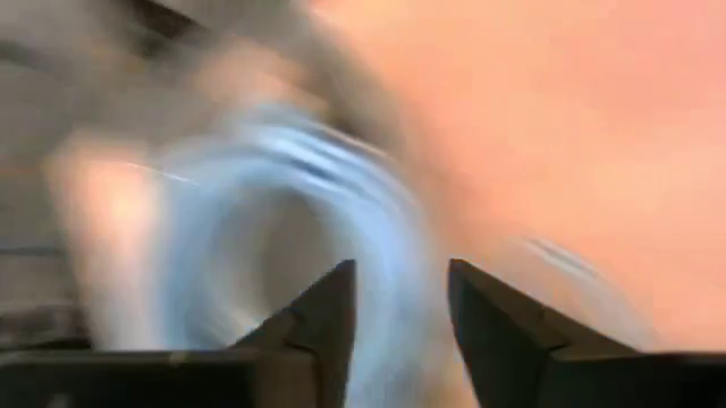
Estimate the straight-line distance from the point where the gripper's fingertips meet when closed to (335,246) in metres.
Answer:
0.096

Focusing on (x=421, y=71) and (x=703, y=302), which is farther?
(x=421, y=71)

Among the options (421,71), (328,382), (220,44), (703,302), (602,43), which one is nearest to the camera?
(328,382)

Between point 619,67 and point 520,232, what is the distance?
0.302 ft

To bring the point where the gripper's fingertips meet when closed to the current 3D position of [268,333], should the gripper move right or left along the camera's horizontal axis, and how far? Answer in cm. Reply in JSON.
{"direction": "left", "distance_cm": 2.7}

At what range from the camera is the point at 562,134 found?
18.5 centimetres

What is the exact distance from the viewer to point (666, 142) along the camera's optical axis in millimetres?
164

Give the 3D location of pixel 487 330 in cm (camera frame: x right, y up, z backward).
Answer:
(2.6, -2.6, -7.8)

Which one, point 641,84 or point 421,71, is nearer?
point 641,84

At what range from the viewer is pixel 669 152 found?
0.535 feet

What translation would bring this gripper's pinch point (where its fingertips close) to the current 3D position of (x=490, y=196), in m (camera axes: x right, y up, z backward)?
(0.058, 0.025, -0.092)

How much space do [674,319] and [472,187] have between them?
0.355ft

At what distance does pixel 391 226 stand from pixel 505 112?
0.087 meters

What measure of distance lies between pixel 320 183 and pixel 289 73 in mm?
117

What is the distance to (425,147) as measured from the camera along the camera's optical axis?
0.221 metres

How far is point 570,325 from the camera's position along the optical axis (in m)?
0.066

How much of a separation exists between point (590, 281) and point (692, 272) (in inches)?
1.53

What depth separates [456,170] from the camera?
0.694 ft

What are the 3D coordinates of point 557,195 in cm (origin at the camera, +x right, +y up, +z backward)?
(9.7, 0.6, -18.6)

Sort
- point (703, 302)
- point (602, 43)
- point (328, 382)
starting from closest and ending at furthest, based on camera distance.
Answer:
1. point (328, 382)
2. point (703, 302)
3. point (602, 43)

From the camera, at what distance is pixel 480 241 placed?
0.668 ft

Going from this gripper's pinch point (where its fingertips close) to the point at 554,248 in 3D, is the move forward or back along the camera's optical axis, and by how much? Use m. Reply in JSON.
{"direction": "forward", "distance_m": 0.076}

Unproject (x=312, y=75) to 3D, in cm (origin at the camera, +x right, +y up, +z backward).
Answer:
(-3.9, 9.6, -26.5)

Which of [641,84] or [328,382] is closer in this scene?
[328,382]

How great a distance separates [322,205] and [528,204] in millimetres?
110

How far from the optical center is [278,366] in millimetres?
43

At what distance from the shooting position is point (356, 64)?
9.75 inches
